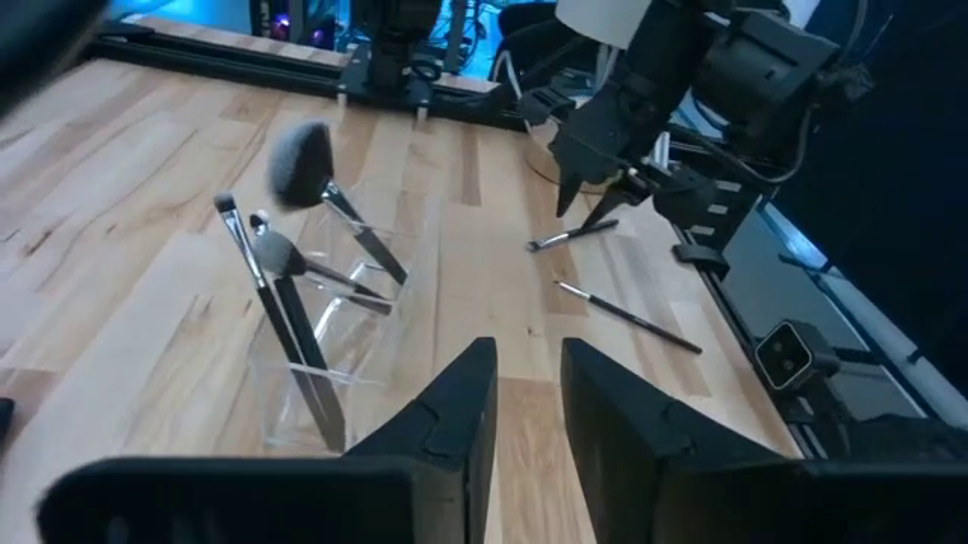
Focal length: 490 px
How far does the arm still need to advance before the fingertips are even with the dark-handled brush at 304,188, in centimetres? I'd say 20.8 cm.
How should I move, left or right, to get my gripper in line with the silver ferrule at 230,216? Left, judging by the image.
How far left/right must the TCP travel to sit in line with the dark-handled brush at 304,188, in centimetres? Approximately 12.4 cm to the left.
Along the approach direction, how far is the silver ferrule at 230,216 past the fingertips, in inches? About 5.6 in, forward only.
